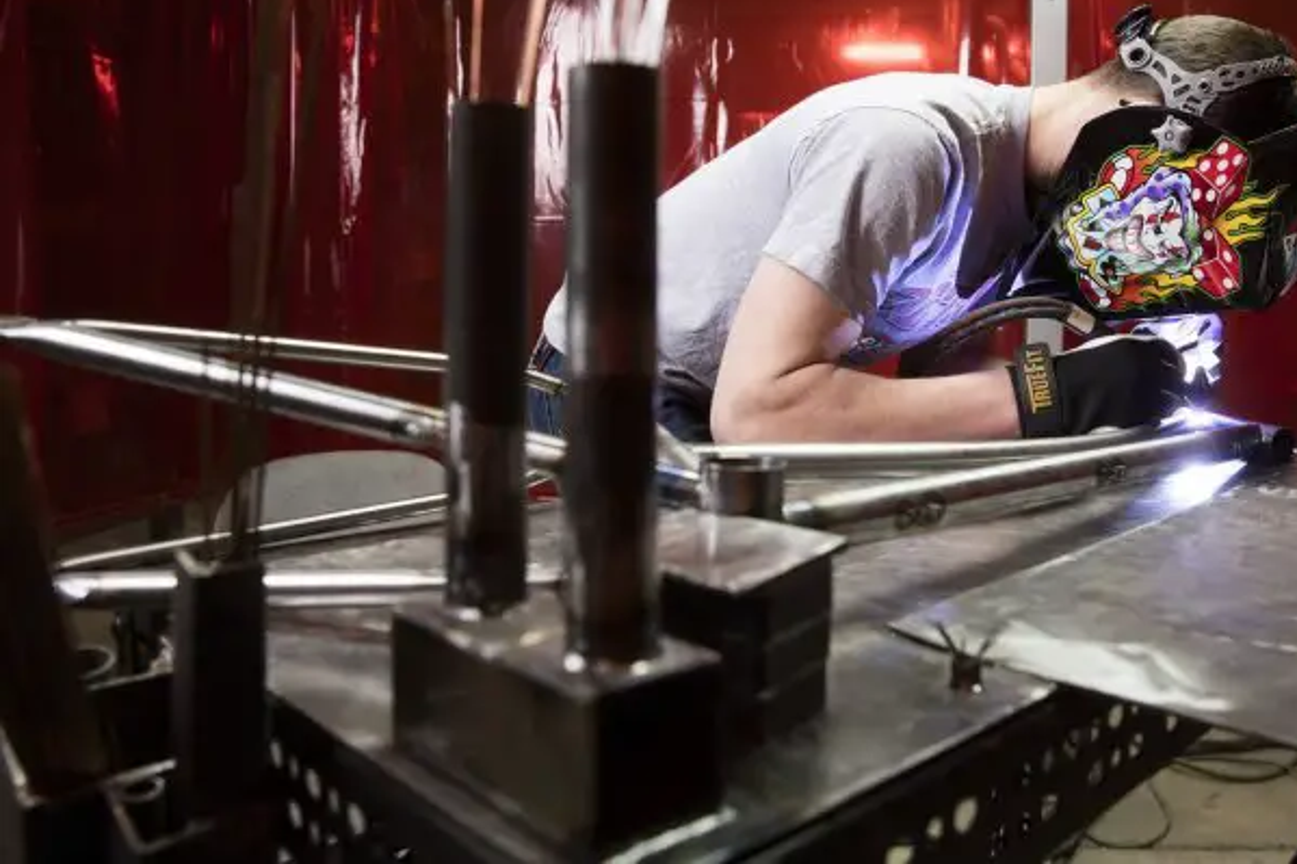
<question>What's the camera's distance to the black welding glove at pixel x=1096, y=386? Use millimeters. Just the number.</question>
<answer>1526</answer>
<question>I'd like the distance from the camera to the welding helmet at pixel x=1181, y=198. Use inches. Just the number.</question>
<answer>62</answer>
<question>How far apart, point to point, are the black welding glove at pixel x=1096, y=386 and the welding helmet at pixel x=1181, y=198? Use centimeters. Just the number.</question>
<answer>21</answer>
